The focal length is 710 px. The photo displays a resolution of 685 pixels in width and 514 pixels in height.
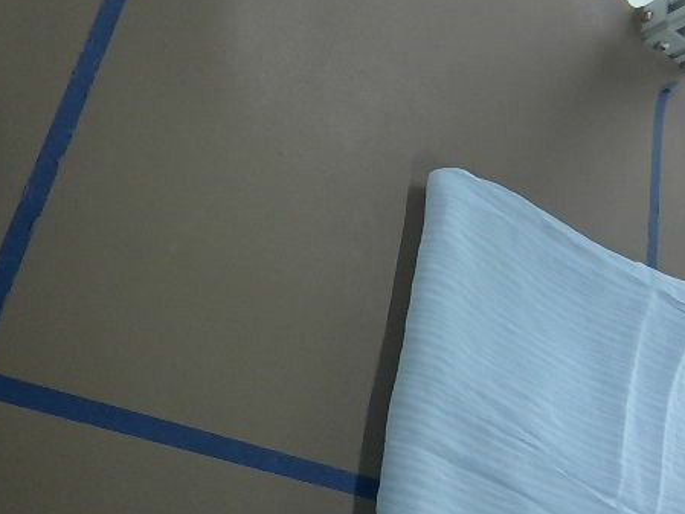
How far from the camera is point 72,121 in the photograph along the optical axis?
31.5 cm

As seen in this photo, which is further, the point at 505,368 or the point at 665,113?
the point at 665,113

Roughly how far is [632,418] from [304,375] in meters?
0.239

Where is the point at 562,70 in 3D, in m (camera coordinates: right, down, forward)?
(0.155, -0.132, 0.506)

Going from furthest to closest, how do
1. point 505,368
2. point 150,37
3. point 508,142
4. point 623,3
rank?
point 623,3
point 508,142
point 505,368
point 150,37

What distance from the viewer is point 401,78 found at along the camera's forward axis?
426 mm

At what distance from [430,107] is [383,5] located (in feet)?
0.226

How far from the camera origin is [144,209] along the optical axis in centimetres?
32.5

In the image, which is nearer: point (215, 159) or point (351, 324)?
point (215, 159)

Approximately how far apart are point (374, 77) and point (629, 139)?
0.225m

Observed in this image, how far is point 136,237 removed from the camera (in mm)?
321

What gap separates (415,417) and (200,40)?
22.7 centimetres

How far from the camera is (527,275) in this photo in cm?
44.8

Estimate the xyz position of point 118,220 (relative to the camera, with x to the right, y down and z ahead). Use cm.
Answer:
(-10.2, -1.7, 31.8)

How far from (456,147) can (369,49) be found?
0.263 feet

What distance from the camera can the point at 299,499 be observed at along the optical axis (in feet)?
1.111

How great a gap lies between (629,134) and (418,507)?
0.321 m

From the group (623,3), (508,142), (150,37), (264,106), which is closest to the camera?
(150,37)

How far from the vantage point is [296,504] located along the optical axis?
337 mm

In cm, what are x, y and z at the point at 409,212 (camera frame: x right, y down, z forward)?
(3.8, -2.6, 40.9)

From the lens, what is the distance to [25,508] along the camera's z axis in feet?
0.904

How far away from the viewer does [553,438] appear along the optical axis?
429 millimetres
